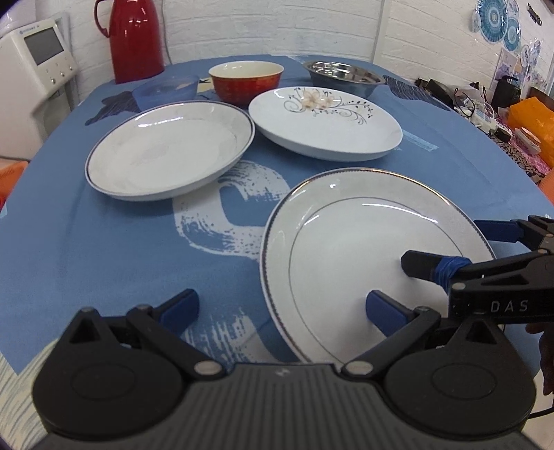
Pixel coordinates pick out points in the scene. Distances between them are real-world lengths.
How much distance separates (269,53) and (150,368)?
0.831 m

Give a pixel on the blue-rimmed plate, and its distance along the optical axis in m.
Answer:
(170, 148), 0.252 m

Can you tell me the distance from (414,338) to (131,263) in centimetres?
18.3

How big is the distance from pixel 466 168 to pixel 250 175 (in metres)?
0.301

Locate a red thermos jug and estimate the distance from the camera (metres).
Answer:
(134, 38), 0.409 metres

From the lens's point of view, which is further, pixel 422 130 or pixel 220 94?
pixel 422 130

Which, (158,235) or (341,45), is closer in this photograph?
(158,235)

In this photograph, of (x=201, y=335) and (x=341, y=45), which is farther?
(x=341, y=45)

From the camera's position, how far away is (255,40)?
0.610 metres

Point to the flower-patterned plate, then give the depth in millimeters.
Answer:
(325,123), 318 millimeters

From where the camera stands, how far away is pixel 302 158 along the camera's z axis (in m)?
0.264

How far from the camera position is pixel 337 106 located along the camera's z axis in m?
0.339

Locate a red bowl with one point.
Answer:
(247, 80)

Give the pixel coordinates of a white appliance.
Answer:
(33, 65)

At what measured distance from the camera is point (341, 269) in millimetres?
170

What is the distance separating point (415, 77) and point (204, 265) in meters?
1.097

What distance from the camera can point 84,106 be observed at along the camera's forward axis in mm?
398

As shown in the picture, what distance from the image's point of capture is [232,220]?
201 mm

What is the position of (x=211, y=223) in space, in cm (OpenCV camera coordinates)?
(-5.9, -0.6, 19.8)

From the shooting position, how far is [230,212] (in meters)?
0.207

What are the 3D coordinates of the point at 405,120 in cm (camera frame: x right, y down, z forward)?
(20.3, -18.6, 37.7)

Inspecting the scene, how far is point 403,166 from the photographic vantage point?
0.275 meters

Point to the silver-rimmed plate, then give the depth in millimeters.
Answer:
(346, 250), 180 millimeters
